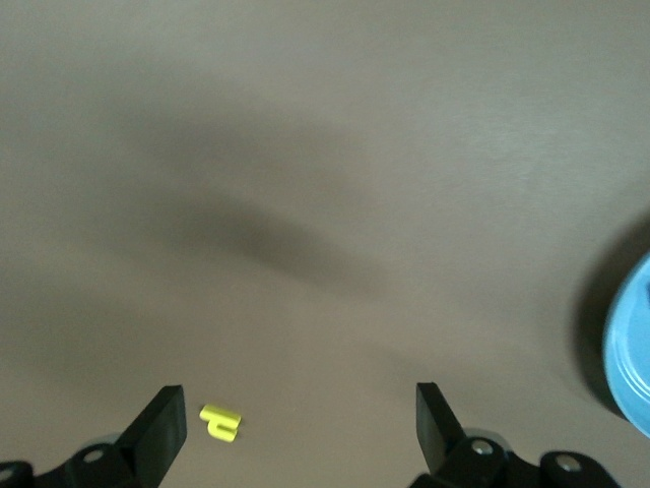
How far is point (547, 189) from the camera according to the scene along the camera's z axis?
263 millimetres

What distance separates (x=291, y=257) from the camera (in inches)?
11.48

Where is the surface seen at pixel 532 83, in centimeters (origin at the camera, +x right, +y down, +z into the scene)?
(13.0, -10.2, 24.7)

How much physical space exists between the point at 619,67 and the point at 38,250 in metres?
0.430

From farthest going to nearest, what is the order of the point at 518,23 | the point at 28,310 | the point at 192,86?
the point at 28,310 > the point at 192,86 > the point at 518,23

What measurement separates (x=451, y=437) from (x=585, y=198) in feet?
0.726

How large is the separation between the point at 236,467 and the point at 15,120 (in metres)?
0.330

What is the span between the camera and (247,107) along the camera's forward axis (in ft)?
0.869

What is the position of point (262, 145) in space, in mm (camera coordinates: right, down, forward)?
(-45, -69, 271)

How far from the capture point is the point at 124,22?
0.257 m

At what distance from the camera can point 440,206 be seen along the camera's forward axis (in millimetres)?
273

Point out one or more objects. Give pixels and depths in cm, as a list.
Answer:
- lone yellow letter [219, 423]: 33.0 cm

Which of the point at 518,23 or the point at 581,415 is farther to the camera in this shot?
the point at 581,415

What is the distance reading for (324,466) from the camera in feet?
1.123

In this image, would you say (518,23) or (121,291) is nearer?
(518,23)

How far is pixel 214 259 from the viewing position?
0.975ft

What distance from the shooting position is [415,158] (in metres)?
0.265

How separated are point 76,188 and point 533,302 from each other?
1.143 feet
